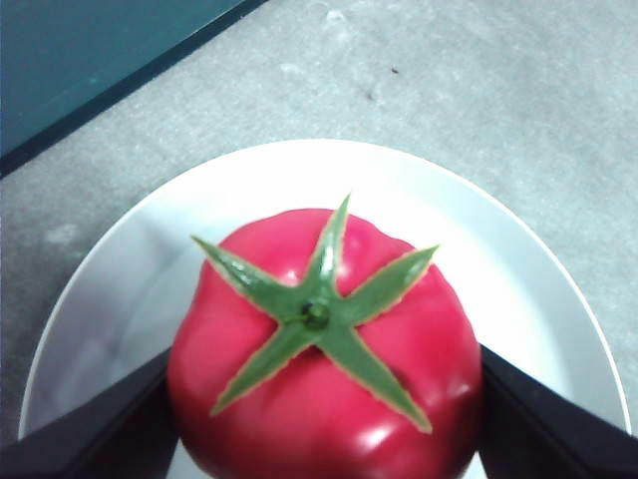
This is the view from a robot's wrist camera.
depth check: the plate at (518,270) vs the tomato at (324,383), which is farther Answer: the plate
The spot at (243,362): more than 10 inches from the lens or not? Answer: no
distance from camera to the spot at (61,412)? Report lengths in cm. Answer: roughly 13.2 centimeters
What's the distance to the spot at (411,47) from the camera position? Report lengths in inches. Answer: roughly 9.8 inches
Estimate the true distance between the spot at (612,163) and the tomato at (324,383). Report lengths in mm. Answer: roughly 216 millimeters
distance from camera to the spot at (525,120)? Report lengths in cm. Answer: roughly 23.7 centimeters
